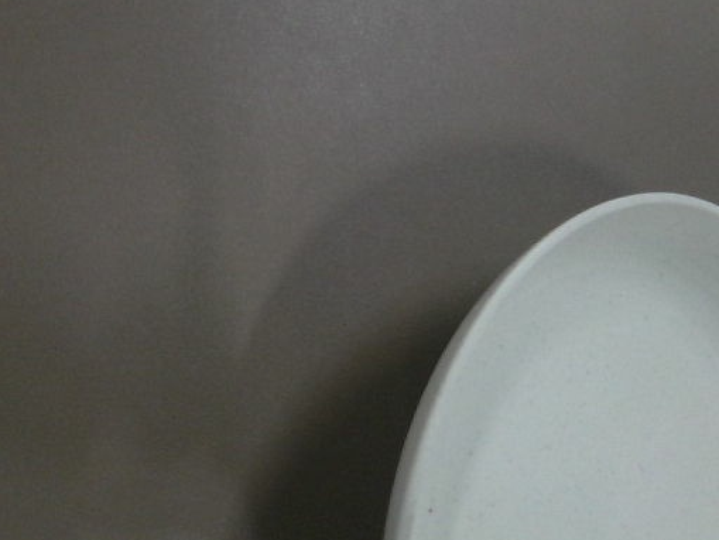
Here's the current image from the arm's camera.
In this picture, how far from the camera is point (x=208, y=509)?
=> 16.4 centimeters
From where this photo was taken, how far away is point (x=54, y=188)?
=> 15.2 centimeters
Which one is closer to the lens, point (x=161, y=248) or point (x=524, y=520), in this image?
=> point (x=161, y=248)
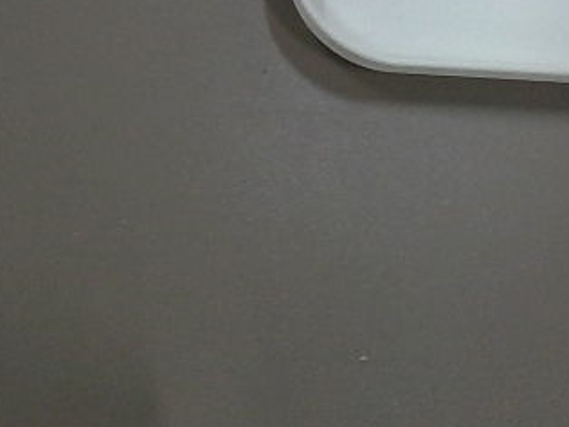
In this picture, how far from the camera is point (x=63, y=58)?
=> 26.2 centimeters
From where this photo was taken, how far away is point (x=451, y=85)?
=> 30.5 centimeters
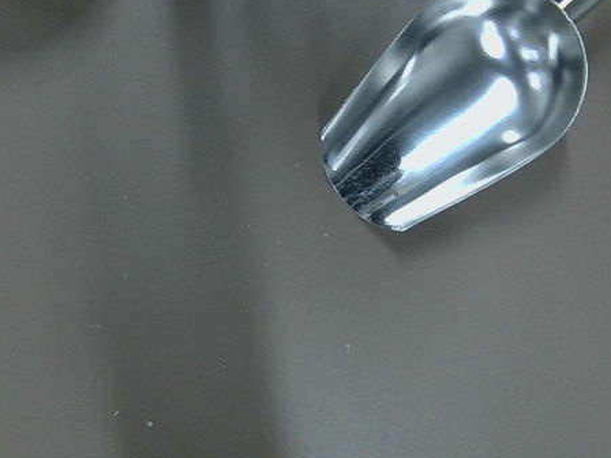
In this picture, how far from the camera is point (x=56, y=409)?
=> 36.2 centimeters
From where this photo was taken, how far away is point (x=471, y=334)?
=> 34.9 centimeters
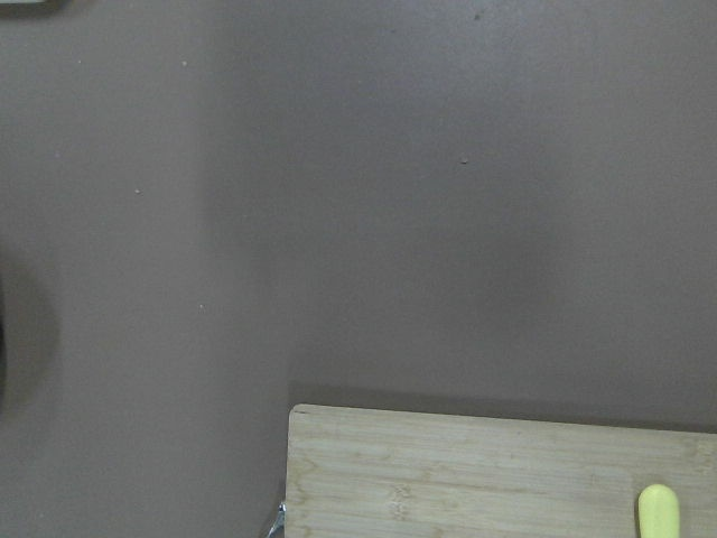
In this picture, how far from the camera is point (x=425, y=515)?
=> 31.7 centimeters
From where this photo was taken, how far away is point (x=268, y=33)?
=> 35.0 centimeters
